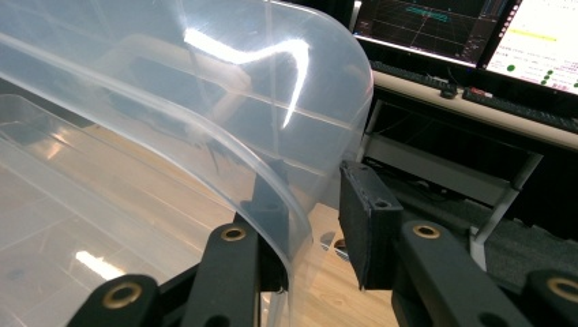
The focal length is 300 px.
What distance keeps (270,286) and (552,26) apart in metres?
1.636

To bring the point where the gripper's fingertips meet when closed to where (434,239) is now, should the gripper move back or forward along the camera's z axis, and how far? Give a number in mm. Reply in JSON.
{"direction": "back", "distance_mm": 45}

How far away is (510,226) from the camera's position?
1.837 m

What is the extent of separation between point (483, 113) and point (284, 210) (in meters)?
1.217

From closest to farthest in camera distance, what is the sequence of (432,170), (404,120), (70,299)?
(70,299) → (432,170) → (404,120)

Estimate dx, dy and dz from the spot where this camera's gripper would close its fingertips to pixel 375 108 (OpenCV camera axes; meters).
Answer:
(0.468, -0.314, 1.494)

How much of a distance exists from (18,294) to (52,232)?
54 millimetres

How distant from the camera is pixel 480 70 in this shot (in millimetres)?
1350

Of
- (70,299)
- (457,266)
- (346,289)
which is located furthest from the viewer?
(346,289)

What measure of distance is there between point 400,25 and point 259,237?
163.0 centimetres

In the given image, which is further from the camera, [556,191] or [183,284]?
[556,191]

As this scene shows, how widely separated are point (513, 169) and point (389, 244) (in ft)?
6.319

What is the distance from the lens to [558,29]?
1174 millimetres

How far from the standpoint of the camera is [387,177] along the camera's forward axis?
2077 millimetres

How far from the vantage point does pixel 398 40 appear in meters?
1.465

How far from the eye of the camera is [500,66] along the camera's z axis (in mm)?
1303

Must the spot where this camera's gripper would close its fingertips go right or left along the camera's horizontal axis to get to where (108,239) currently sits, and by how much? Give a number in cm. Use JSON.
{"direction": "left", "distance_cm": 17.2}

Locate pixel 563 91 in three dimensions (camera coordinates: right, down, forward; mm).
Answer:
(1170, -309, 1248)

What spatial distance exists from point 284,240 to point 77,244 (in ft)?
0.895

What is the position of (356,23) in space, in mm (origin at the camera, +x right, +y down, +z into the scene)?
(355, -729, 1523)

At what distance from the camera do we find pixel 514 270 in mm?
1486

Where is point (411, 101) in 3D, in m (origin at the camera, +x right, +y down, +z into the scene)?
(0.454, -0.233, 1.086)

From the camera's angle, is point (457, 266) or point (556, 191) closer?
point (457, 266)

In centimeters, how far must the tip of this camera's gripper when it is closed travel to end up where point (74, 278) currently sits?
24.9

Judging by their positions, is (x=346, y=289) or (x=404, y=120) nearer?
(x=346, y=289)

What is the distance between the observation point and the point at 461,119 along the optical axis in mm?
1046

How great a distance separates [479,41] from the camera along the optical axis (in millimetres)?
1313
